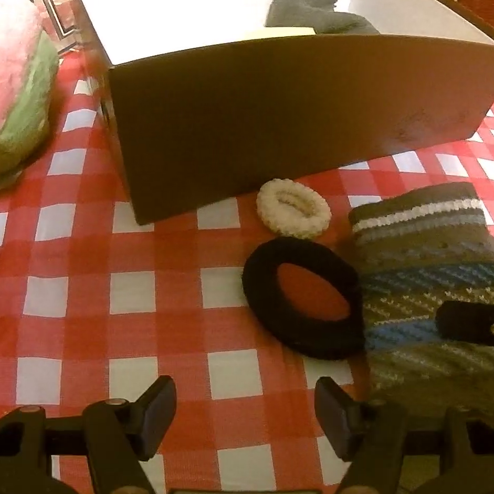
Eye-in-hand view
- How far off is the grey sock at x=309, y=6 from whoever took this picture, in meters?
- Somewhere near 0.335 m.
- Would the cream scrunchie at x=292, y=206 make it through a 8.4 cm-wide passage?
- yes
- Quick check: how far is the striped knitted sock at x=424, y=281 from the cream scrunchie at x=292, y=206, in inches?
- approx 4.1 in
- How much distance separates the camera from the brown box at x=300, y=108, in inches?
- Roughly 8.4 in from the viewpoint.
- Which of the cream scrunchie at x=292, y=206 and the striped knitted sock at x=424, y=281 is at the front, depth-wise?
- The striped knitted sock, by the look of it.
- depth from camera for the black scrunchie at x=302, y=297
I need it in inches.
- 9.2 in from the camera.
